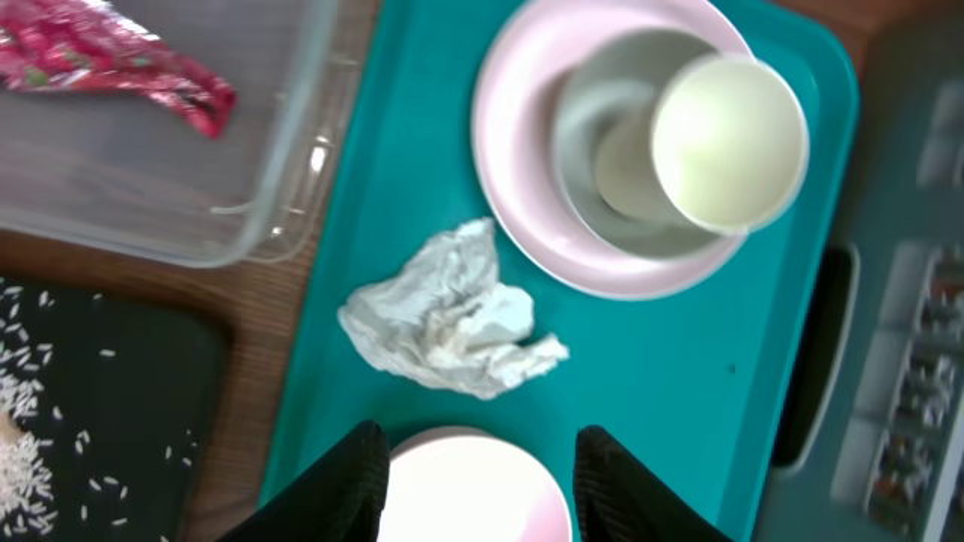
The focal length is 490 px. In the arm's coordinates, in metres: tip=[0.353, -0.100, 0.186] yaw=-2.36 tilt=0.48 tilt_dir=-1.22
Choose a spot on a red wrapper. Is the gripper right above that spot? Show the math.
Red wrapper: at (76, 50)
Going straight down, the gripper lands at: (413, 324)
Gap right in the image ≈ -0.153 m
Gap up in the image ≈ 0.128 m
Image right, in the arm's axes = (cos(yaw), sin(yaw)) = (cos(-2.36), sin(-2.36)) = (-0.710, -0.704)
Image up, in the arm's axes = (-sin(yaw), cos(yaw)) = (0.704, -0.710)
Move = gap right · image right + gap up · image up = -0.153 · (-0.710, -0.704) + 0.128 · (0.704, -0.710) = (0.199, 0.017) m
Goal = tip + move = (0.353, -0.100) + (0.199, 0.017) = (0.552, -0.083) m
Distance to move = √(0.199² + 0.017²) = 0.200 m
Lined up (within 0.02 m)? 0.200 ≥ 0.02, so no
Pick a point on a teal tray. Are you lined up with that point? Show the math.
Teal tray: at (674, 375)
Going straight down, the gripper lands at: (413, 324)
Gap right in the image ≈ 0.168 m
Gap up in the image ≈ -0.037 m
Image right, in the arm's axes = (cos(yaw), sin(yaw)) = (cos(-2.36), sin(-2.36)) = (-0.710, -0.704)
Image up, in the arm's axes = (-sin(yaw), cos(yaw)) = (0.704, -0.710)
Move = gap right · image right + gap up · image up = 0.168 · (-0.710, -0.704) + (-0.037) · (0.704, -0.710) = (-0.145, -0.092) m
Goal = tip + move = (0.353, -0.100) + (-0.145, -0.092) = (0.208, -0.192) m
Distance to move = √((-0.145)² + (-0.092)²) = 0.172 m
Lined up (within 0.02 m)? 0.172 ≥ 0.02, so no
